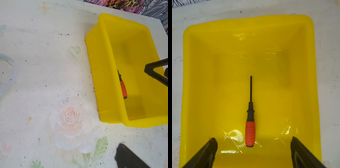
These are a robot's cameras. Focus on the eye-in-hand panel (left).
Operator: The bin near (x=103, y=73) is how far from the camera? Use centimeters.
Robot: 30.1 cm
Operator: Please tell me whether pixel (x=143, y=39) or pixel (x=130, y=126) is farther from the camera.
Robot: Pixel (x=143, y=39)
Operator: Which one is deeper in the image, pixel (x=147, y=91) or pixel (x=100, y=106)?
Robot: Pixel (x=147, y=91)
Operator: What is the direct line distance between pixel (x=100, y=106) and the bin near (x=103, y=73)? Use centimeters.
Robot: 7.3 cm
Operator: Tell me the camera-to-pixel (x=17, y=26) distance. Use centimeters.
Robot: 26.0 cm
